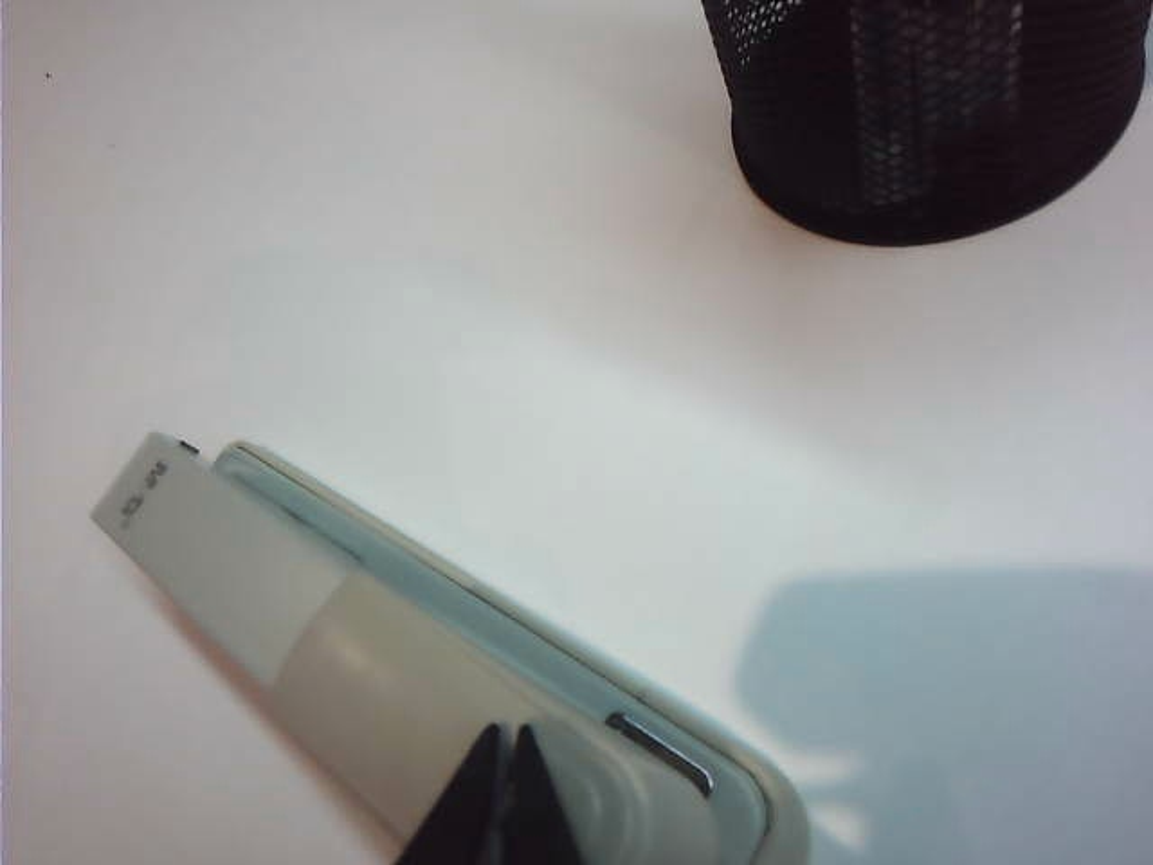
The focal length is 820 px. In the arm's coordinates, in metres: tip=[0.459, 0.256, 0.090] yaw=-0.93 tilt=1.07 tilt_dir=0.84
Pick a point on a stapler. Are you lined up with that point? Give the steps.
Stapler: pixel (435, 669)
Where the gripper would land, going straight down: (551, 760)
Error right in the picture: about -0.019 m
Error up in the picture: about 0.013 m
Picture right, in the arm's axes = (cos(yaw), sin(yaw)) = (cos(-0.93), sin(-0.93)) = (0.598, -0.802)
Picture up, in the arm's axes = (-sin(yaw), cos(yaw)) = (0.802, 0.598)
Move = error right * picture right + error up * picture up = -0.019 * (0.598, -0.802) + 0.013 * (0.802, 0.598) = (-0.001, 0.023) m
Target = tip + move = (0.459, 0.256) + (-0.001, 0.023) = (0.458, 0.279) m
Distance to move = sqrt((-0.001)^2 + 0.023^2) = 0.023 m
Lined up (within 0.02 m)? 0.023 >= 0.02, so no
